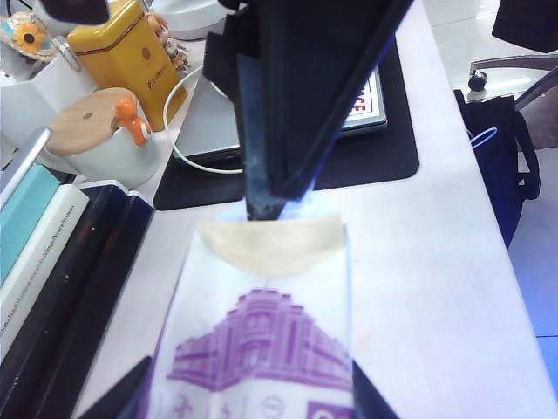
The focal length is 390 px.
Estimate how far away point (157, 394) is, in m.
0.085
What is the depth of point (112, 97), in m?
0.428
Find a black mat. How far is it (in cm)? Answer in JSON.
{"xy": [384, 157], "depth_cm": 36.8}
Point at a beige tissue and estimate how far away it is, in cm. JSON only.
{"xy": [271, 245], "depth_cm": 11.3}
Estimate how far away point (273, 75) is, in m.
0.103
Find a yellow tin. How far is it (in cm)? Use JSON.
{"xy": [123, 52], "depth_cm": 44.4}
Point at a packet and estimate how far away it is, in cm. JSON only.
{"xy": [262, 350], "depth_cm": 8.9}
